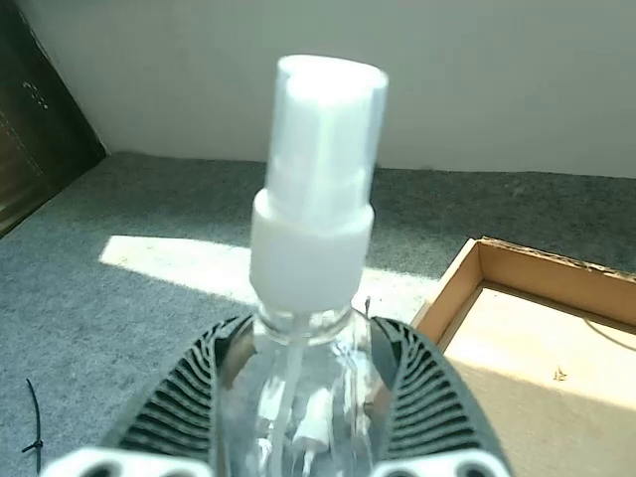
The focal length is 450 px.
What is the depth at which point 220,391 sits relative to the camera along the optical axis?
9.5cm

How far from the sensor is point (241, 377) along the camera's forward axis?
100 millimetres

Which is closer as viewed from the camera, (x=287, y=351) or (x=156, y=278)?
(x=287, y=351)

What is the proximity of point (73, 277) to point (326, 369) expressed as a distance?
1.589ft

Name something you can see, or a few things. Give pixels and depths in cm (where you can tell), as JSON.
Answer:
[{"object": "cardboard box", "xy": [536, 263], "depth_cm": 31.5}, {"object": "upright clear bottle", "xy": [298, 377]}]

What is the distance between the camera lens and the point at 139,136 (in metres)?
0.666

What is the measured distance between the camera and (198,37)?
499 millimetres

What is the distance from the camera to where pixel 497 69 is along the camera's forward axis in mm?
384

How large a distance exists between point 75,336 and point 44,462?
0.404 ft

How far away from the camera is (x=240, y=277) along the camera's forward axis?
42.6cm

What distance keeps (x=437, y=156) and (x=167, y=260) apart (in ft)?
1.001

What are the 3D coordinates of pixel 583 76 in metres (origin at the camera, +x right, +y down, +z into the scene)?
(0.203, -0.130, 0.358)

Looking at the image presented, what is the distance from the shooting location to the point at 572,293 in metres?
0.311

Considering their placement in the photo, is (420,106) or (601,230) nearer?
(601,230)

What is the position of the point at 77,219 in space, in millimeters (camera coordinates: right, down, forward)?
(-331, -26, 590)

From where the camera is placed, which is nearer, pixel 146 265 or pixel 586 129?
pixel 586 129

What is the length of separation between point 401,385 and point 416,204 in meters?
0.363

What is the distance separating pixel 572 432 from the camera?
25.7 cm
